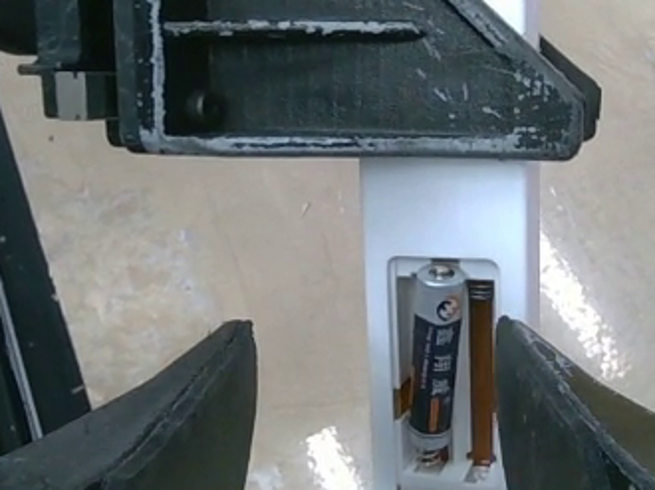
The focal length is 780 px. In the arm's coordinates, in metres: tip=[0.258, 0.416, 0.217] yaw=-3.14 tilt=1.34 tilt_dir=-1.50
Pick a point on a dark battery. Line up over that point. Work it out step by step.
Dark battery: pixel (439, 280)
Going straight down, the gripper lands at: (401, 369)
Offset right in the picture: about 0.012 m
Offset up in the picture: about 0.013 m
Picture right, in the arm's axes = (cos(yaw), sin(yaw)) = (cos(-3.14), sin(-3.14)) = (-1.000, -0.002)
Picture up, in the arm's axes = (-sin(yaw), cos(yaw)) = (0.002, -1.000)
Move = offset right * picture right + offset up * picture up = 0.012 * (-1.000, -0.002) + 0.013 * (0.002, -1.000) = (-0.012, -0.013) m
New position = tip + move = (0.258, 0.416) + (-0.012, -0.013) = (0.246, 0.403) m
Length of the move = sqrt((-0.012)^2 + (-0.013)^2) = 0.018 m
Lined up before the move (within 0.02 m)? 0.018 < 0.02, so yes
